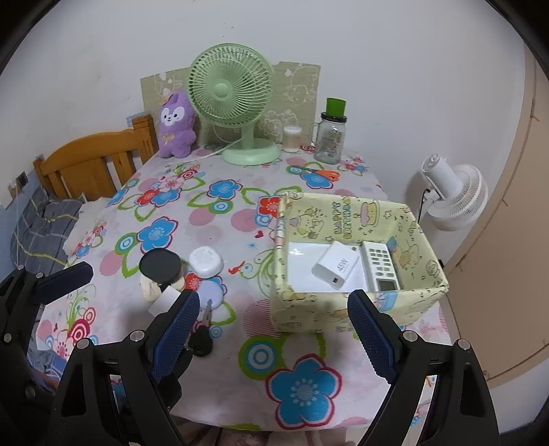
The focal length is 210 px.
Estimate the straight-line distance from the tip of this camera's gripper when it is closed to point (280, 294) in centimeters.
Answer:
4.2

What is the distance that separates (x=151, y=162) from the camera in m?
0.570

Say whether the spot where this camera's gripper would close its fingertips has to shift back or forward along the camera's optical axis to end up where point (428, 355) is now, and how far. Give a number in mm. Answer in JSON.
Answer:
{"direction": "back", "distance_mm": 76}

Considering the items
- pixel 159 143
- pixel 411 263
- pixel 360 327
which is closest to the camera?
pixel 360 327

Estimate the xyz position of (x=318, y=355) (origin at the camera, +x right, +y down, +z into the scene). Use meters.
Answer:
(0.054, 0.143, 0.217)

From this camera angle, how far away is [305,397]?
0.181 metres

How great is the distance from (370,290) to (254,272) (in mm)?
166

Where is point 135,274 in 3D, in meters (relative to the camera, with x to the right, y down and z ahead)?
(-0.221, 0.064, 0.285)

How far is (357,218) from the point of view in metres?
0.289

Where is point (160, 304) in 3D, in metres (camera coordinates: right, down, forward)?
(-0.134, 0.083, 0.218)

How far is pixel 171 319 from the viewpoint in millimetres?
81

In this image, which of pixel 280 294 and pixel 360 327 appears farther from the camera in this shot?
pixel 280 294

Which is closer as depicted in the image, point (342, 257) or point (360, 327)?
point (360, 327)

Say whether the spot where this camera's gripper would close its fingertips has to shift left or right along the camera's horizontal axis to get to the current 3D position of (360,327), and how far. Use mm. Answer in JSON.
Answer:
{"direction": "right", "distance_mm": 43}

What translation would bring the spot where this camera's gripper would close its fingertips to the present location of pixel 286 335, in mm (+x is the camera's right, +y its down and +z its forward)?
(15, 85, 107)

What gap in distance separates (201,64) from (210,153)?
0.295 meters

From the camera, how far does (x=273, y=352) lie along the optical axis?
22.0 cm

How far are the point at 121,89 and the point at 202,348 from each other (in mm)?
842

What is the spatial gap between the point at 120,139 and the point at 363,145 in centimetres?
89.1

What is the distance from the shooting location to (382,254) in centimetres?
29.3

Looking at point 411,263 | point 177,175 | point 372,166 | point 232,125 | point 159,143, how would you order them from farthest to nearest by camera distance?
point 372,166, point 159,143, point 177,175, point 232,125, point 411,263

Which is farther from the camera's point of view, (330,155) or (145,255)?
(330,155)

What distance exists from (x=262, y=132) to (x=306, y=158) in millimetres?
185

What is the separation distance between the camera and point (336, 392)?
18.2 cm

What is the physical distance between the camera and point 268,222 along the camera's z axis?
37.9cm

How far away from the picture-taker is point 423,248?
22.0 cm

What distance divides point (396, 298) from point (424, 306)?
2.40 inches
